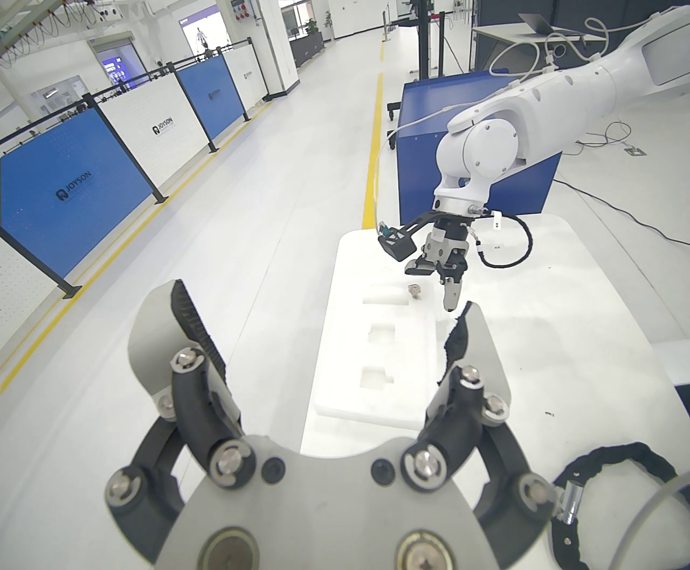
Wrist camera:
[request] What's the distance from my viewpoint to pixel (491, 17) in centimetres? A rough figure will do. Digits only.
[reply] 252
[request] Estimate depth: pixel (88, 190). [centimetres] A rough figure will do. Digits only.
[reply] 229
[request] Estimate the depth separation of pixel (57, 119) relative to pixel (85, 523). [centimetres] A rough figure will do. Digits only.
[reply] 120
